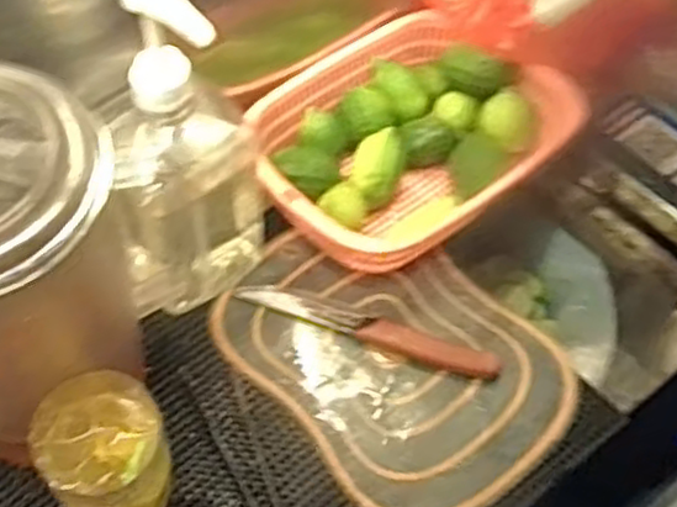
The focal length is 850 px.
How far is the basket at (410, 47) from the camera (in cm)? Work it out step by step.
Edge pixels: (297, 232), (553, 68)
Physical span ≈ 27.7 cm
Apparent span = √((553 - 297)² + (232 - 68)²) = 304 px
Depth = focal length × physical span / apparent span = 850 × 27.7 / 304 = 77.5 cm
